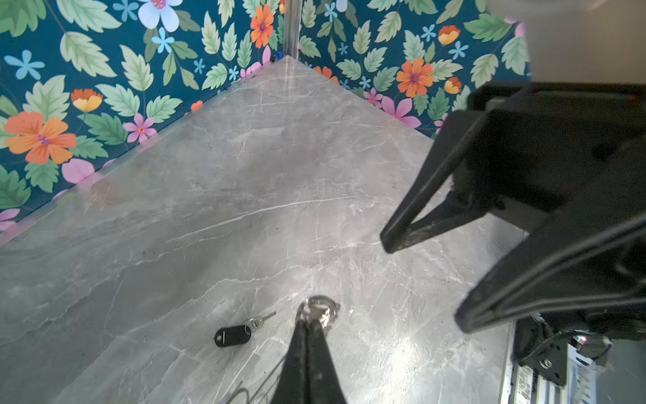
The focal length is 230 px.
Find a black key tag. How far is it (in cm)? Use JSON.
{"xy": [229, 335], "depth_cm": 31.2}
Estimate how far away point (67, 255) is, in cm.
33.4
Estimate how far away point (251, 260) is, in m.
0.367
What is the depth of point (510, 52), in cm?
44.7
